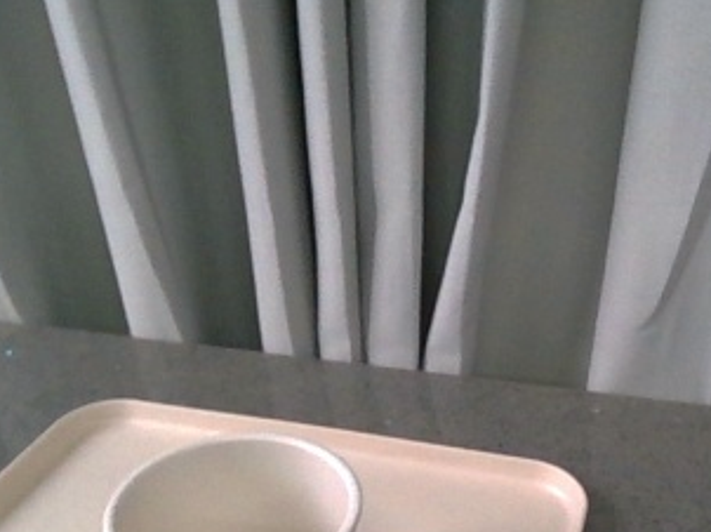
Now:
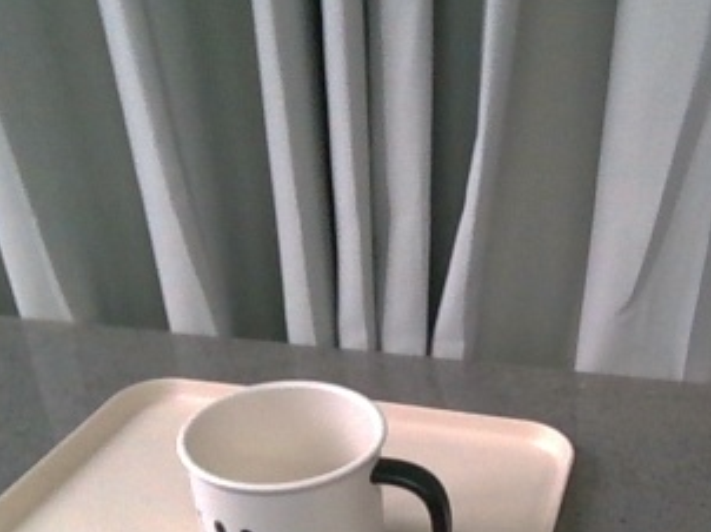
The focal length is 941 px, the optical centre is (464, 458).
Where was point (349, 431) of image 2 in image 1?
[319, 505]
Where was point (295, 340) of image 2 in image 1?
[270, 348]
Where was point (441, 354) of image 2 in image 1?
[435, 368]
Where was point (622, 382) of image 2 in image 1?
[642, 406]
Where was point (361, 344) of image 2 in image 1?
[344, 355]
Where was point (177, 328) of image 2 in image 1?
[137, 332]
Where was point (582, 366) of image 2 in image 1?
[596, 385]
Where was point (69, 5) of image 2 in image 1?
out of view
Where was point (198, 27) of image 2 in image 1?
out of view
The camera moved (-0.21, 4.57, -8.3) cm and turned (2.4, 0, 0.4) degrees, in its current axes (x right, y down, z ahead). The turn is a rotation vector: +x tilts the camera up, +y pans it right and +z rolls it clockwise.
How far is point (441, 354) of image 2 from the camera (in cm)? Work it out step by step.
Same point in image 1: (435, 368)
Lens distortion: small
Without the rotation = (435, 368) rotated by (-2.4, 0, -0.4) degrees = (435, 408)
Disparity in y = 408 - 354 = 54 px
Pixels from centre = 408 - 458 = -50 px
Depth = (focal length · move down - pixels from centre · move ahead) / disparity = (941 · 4.57 - (-50) · (-8.3)) / 54 = (4300.37 - 415) / 54 = 3885.37 / 54 = 72.0 cm
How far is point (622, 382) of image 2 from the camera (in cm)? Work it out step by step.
Same point in image 1: (642, 406)
Lens distortion: small
Without the rotation = (642, 406) rotated by (-2.4, 0, -0.4) degrees = (642, 444)
Disparity in y = 444 - 382 = 62 px
Pixels from centre = 444 - 458 = -14 px
Depth = (focal length · move down - pixels from centre · move ahead) / disparity = (941 · 4.57 - (-14) · (-8.3)) / 62 = (4300.37 - 116.2) / 62 = 4184.17 / 62 = 67.5 cm
